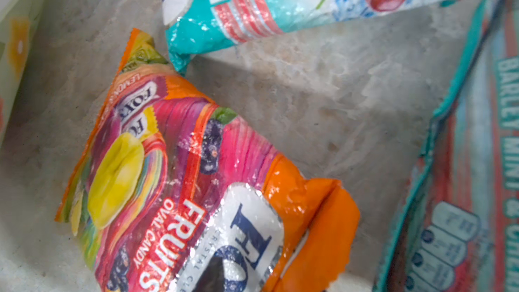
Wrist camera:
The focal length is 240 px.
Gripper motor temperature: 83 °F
> What's the left-right and up-down distance between where the gripper is pointing and the orange-pink packet near (188,181)?
1.1 inches to the left and 1.1 inches up should do it.
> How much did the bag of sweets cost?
I can't tell the price from this photo.
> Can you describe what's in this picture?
A shiny orange and pink bag of fruit candy lies on a grey mottled surface, with parts of other colourful packets around the edges.
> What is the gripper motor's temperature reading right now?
83 °F
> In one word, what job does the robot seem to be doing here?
Sorting
